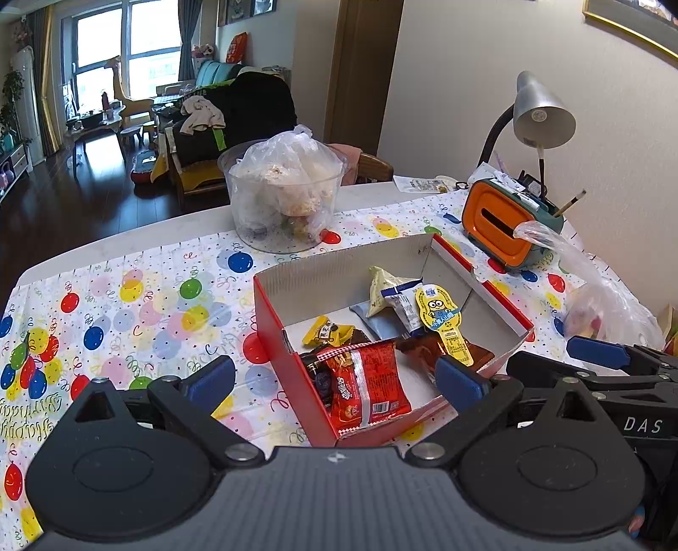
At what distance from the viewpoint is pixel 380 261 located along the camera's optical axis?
445mm

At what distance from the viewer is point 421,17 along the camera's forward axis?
2.767 feet

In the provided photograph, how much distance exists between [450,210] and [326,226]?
1.143 feet

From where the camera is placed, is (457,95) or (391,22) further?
(391,22)

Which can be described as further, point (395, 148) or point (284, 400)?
point (395, 148)

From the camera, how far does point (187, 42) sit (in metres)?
3.10

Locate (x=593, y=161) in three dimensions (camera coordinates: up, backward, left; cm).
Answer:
(31.2, -56.7, -65.9)

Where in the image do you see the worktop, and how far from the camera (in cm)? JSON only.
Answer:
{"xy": [140, 296], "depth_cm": 43.5}

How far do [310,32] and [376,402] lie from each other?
218.5cm

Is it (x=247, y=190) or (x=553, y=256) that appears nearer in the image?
(x=247, y=190)

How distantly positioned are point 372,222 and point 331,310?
27.6 cm

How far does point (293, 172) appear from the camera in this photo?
0.45 metres

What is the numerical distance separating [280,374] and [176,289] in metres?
0.23

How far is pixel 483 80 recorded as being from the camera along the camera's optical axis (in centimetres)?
77.1

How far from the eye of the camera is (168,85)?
126.44 inches

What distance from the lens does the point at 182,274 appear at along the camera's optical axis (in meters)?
0.48

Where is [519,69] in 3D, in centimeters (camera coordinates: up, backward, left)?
(61.8, -64.9, -53.2)

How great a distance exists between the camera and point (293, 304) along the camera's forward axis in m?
0.41
